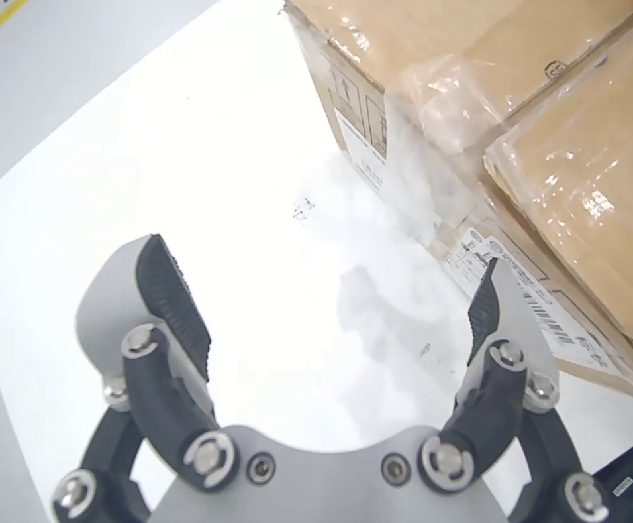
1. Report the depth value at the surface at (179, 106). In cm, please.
Roughly 34.5cm.
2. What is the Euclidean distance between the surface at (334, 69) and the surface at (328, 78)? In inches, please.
Roughly 0.7in in a straight line.
